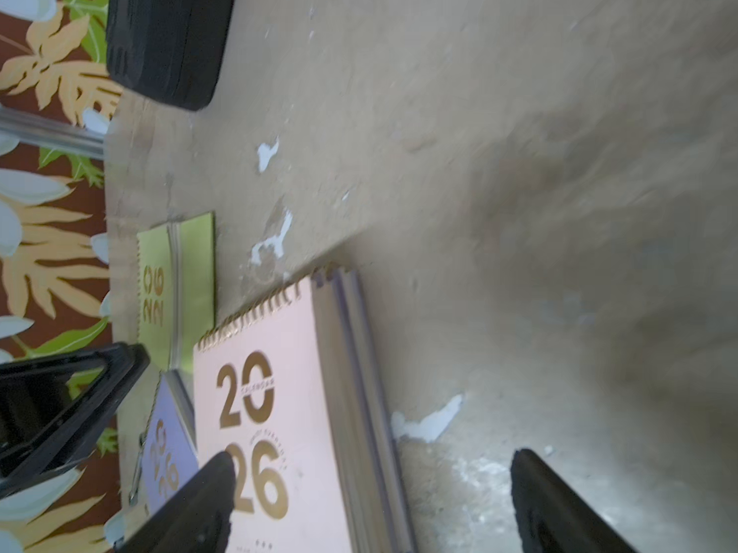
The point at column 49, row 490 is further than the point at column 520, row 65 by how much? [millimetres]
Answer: 416
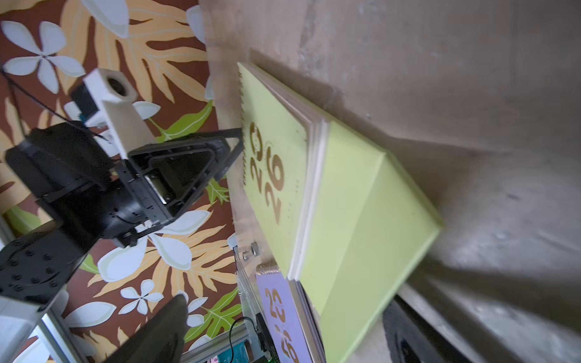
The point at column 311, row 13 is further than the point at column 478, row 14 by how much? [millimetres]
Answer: 61
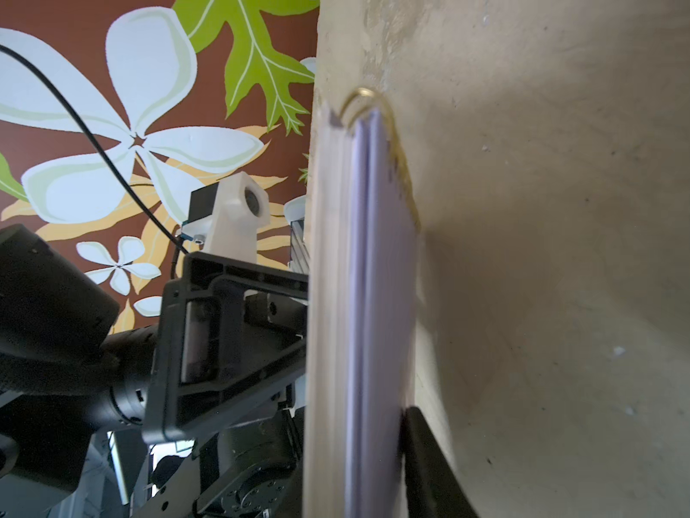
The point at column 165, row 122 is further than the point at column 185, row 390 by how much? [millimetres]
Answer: 247
